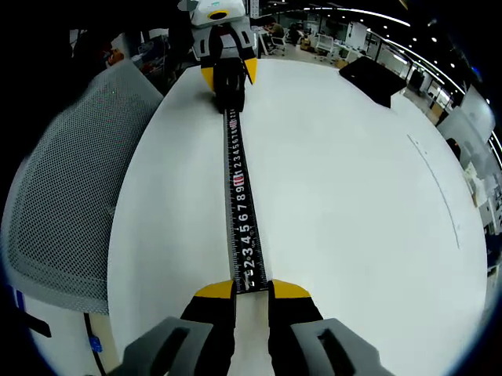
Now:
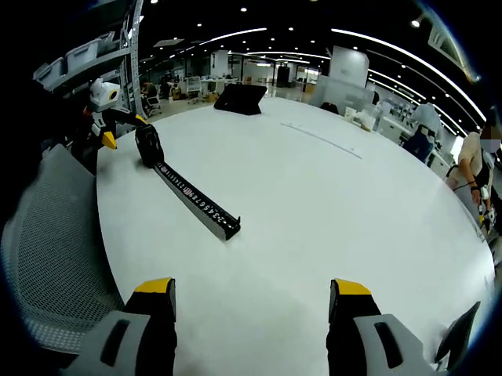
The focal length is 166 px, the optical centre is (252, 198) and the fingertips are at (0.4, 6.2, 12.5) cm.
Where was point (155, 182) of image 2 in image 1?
[215, 132]
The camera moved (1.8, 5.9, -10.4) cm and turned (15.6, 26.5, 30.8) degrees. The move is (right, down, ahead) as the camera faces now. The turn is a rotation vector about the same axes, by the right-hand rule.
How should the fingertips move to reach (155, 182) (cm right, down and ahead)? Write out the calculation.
Same point in image 1: (215, 132)
Lens distortion: too large to triangulate
Depth ≈ 26.9 cm
Right of the camera ≈ -17.9 cm
Down from the camera ≈ -3.1 cm
Offset = (right, down, depth) - fingertips = (-17.9, -3.1, 26.9) - (0.4, 6.2, 12.5) = (-18.3, -9.3, 14.4) cm
Would closing now pinch that exact spot? no
